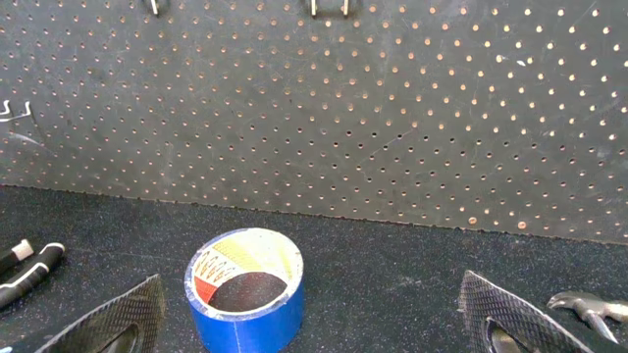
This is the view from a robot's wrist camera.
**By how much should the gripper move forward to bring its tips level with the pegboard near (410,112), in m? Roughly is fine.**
0.24 meters

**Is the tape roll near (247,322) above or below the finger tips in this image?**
below

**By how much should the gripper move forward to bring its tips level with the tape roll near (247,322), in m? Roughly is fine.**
0.06 meters

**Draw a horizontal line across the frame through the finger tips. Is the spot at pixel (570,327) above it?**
no

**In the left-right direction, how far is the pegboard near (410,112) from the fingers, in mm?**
92 millimeters to the right

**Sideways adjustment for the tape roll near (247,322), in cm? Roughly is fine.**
4 centimeters to the left

